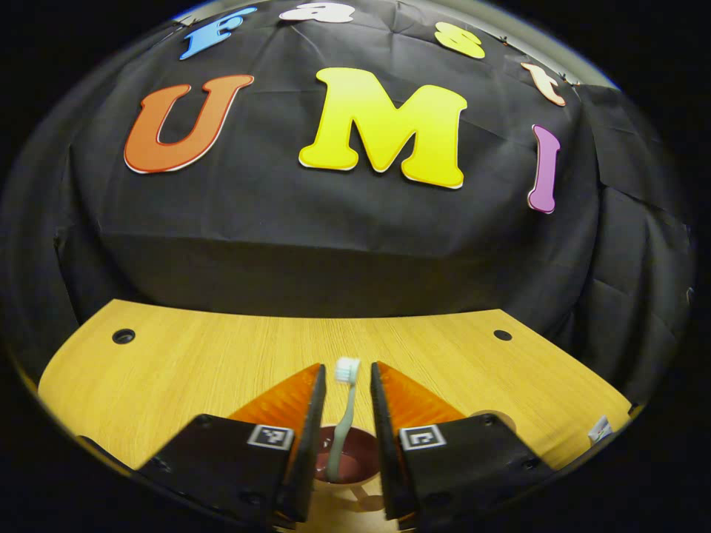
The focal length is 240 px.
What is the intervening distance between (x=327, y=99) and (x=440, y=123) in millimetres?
247

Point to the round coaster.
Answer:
(510,417)

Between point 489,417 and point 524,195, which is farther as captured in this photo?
point 524,195

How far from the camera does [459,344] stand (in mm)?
460

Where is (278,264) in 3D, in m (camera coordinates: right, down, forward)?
(-0.142, -0.004, 0.422)

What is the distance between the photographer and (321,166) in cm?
40.0

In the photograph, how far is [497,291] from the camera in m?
0.610

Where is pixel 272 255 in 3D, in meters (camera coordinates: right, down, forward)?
(-0.152, -0.023, 0.413)

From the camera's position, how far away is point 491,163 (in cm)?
46.5

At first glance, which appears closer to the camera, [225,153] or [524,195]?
[225,153]

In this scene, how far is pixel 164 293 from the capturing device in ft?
1.220

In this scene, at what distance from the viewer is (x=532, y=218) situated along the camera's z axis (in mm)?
544

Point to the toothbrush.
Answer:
[341,422]

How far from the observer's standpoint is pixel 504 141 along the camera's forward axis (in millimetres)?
448

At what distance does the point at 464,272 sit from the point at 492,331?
0.196 meters

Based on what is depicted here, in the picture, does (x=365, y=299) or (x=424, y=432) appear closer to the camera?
(x=424, y=432)

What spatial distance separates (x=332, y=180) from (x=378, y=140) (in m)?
0.134

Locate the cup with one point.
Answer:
(346,460)

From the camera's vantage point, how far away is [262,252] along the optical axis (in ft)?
1.329

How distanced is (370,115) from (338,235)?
0.288 m

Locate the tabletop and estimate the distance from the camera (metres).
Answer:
[192,363], 0.271 metres
